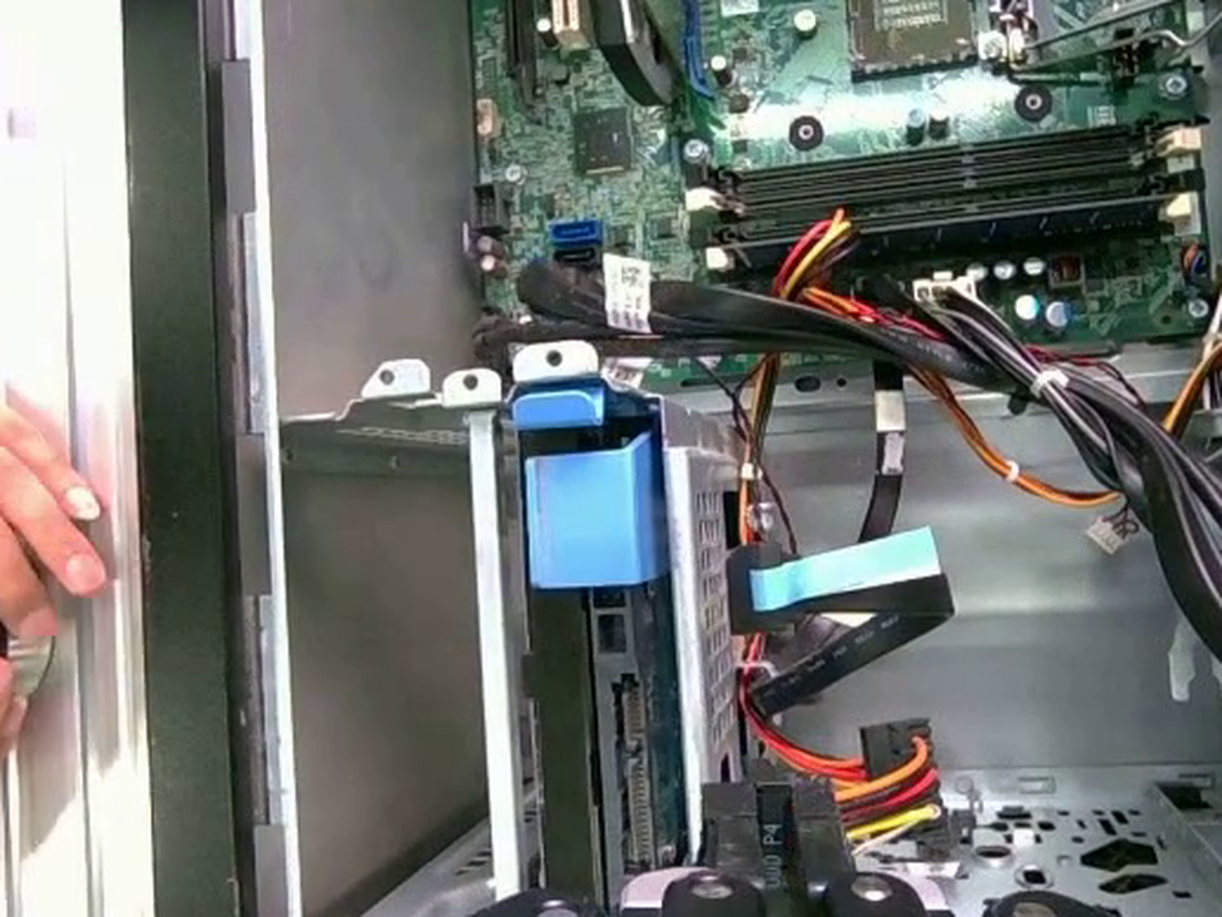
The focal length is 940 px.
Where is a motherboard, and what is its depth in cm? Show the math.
Position in the image: (722, 62)
Edge pixels: (478, 113), (1201, 113)
Size in pixels = 1201 - 478 = 723 px
Real size ~ 24.1 cm
Depth = focal length * real size / size in pixels = 940 * 24.1 / 723 = 31.3 cm
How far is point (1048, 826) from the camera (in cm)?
28.9
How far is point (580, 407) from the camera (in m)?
0.179
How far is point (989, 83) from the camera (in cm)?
30.6
